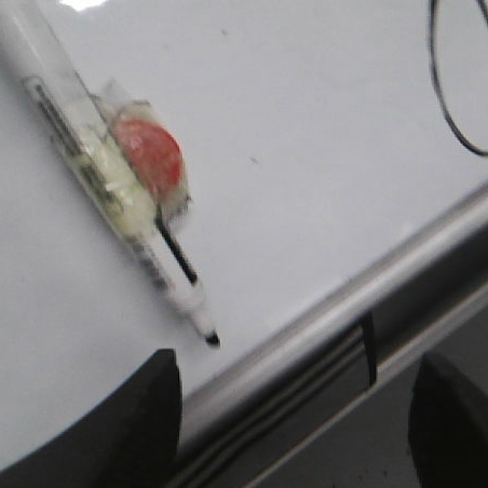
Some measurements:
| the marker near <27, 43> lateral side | Left. |
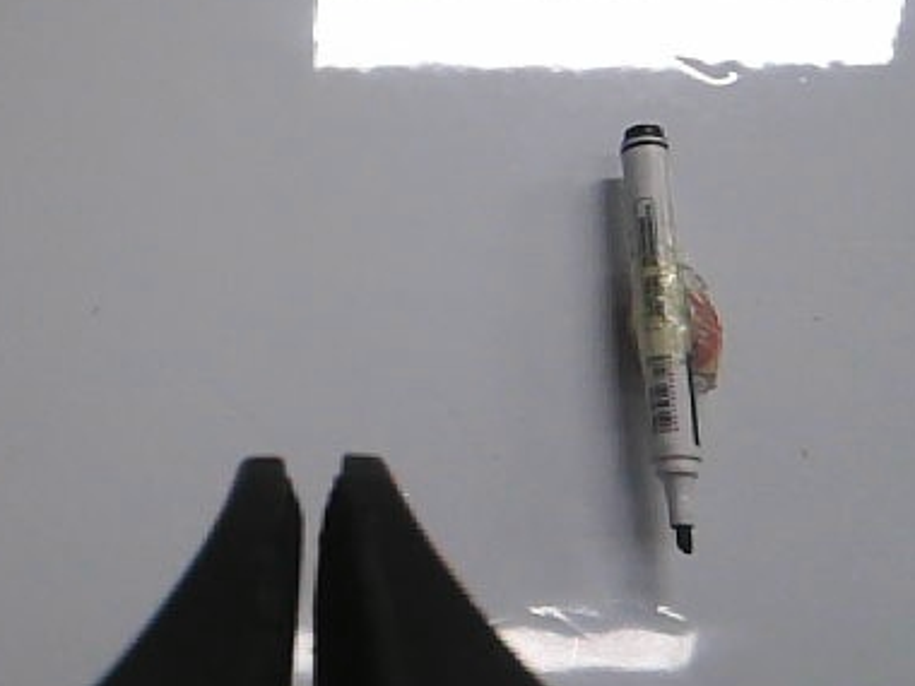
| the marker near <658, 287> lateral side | Right. |
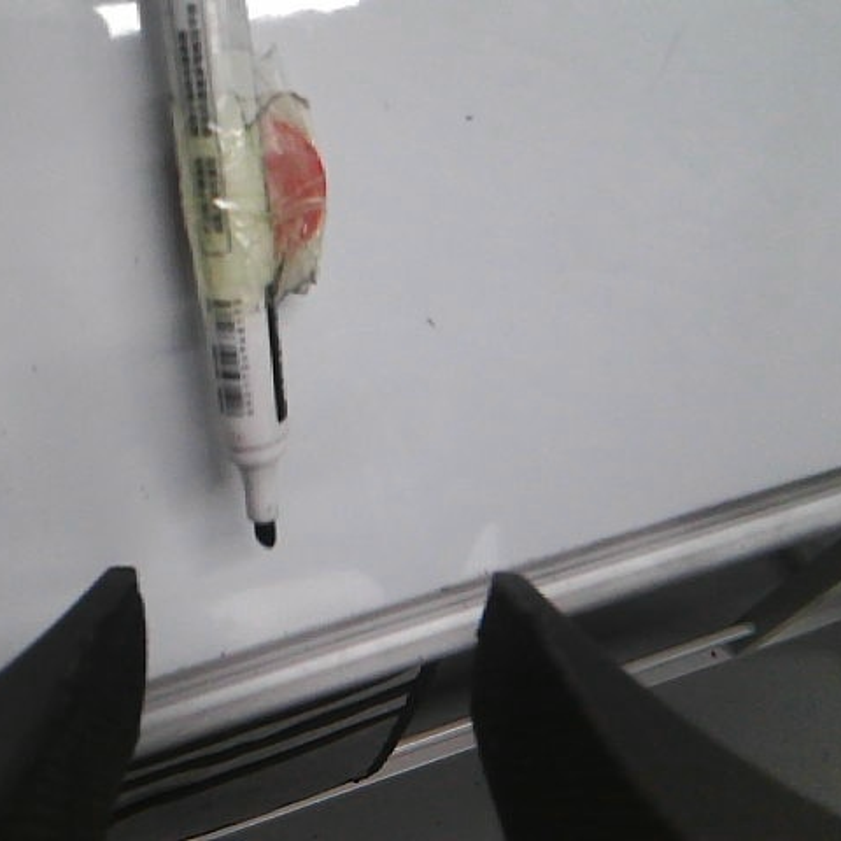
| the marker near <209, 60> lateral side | Left. |
